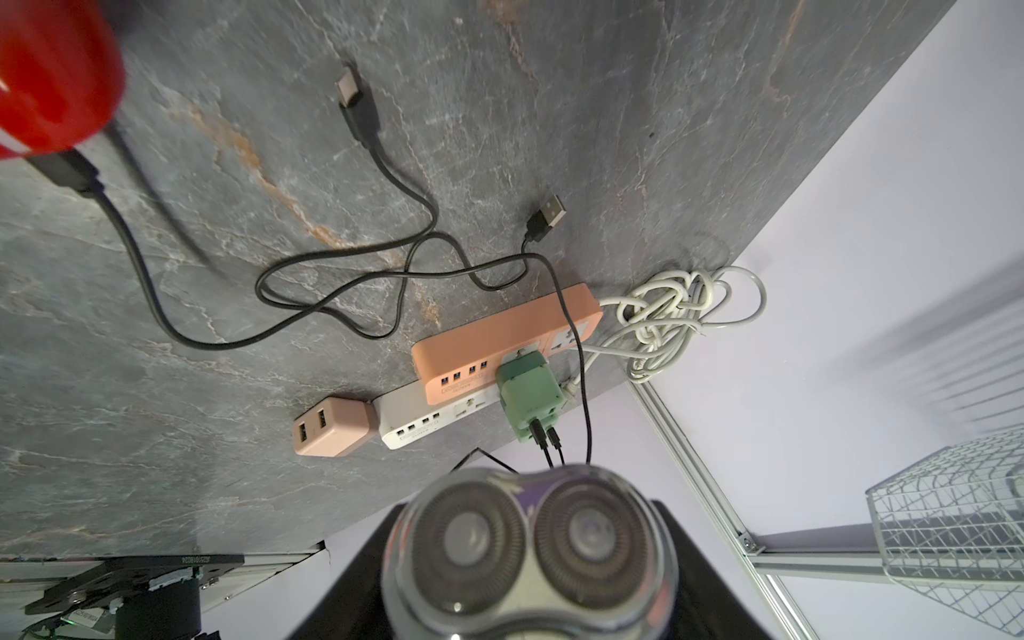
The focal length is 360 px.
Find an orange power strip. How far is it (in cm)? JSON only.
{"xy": [460, 356], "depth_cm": 26.6}
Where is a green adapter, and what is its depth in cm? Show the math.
Position in the image: (531, 396)
Opposite edges: (503, 408), (556, 381)
Span in pixels = √((556 - 503)² + (408 - 381)²) = 59 px
Real span ≈ 4.7 cm
Depth = focal length × real span / span in pixels = 360 × 4.7 / 59 = 28.7 cm
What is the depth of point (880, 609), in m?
0.52
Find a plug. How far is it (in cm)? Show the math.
Position in the image: (545, 218)
Opposite edges: (526, 238), (561, 202)
Span in pixels = √((561 - 526)² + (238 - 202)²) = 50 px
Real span ≈ 2.9 cm
Depth = focal length × real span / span in pixels = 360 × 2.9 / 50 = 20.9 cm
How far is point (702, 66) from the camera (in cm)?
19.1
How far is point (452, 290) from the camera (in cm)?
23.9
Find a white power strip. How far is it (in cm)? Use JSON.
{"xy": [410, 418], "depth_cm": 30.1}
